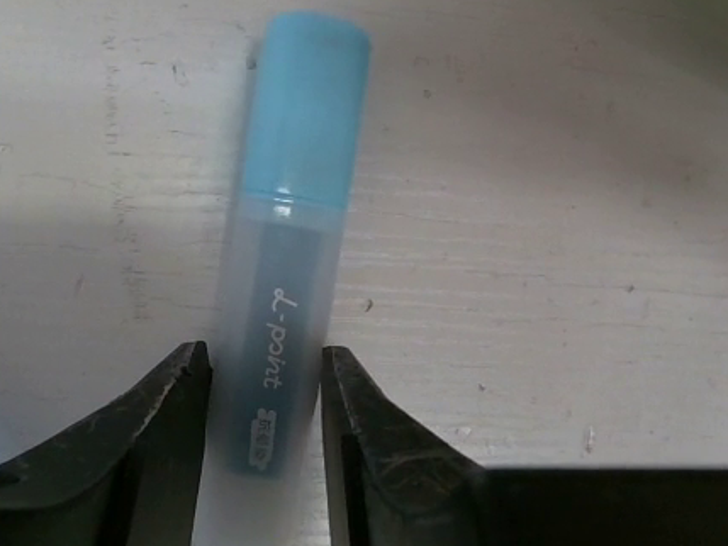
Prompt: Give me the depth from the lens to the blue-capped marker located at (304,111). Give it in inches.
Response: Around 5.5 in.

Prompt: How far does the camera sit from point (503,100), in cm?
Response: 17.3 cm from the camera.

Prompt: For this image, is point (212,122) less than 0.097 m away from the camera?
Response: Nope

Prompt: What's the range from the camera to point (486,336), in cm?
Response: Its depth is about 17.0 cm.

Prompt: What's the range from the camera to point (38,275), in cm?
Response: Estimated at 13.8 cm.

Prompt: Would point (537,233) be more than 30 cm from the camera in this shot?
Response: Nope

